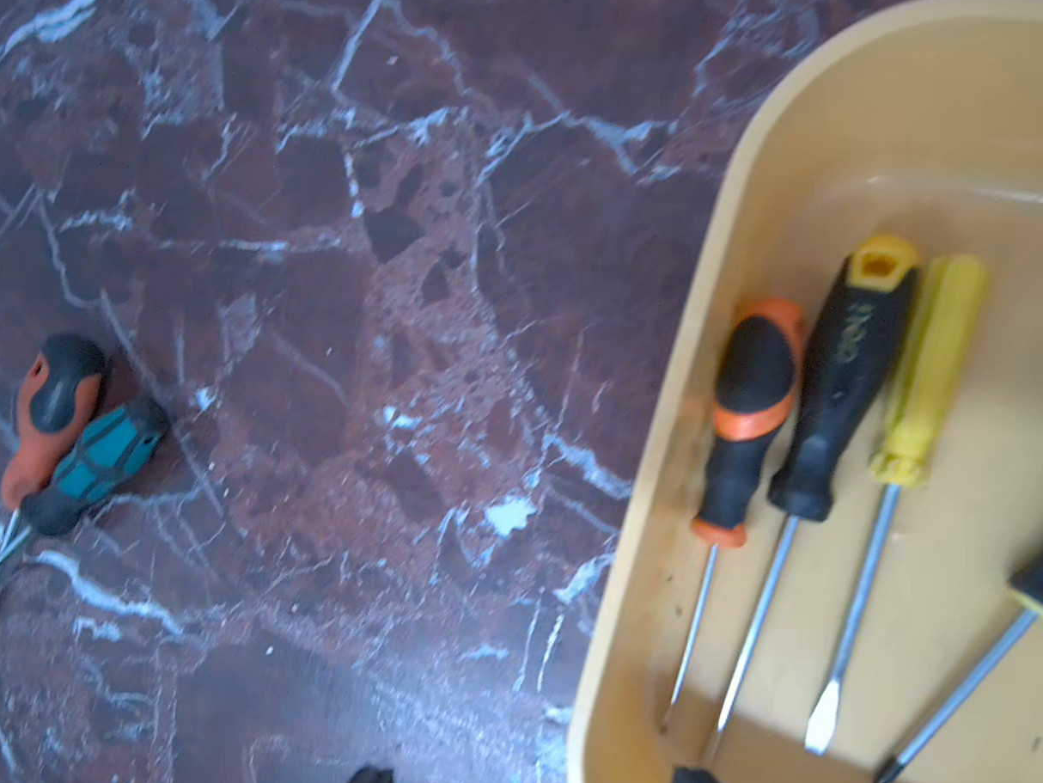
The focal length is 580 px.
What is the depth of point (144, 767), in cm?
31.3
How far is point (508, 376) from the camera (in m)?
0.24
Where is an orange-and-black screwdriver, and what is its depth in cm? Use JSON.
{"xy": [757, 383], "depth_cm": 19.1}
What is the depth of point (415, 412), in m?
0.26
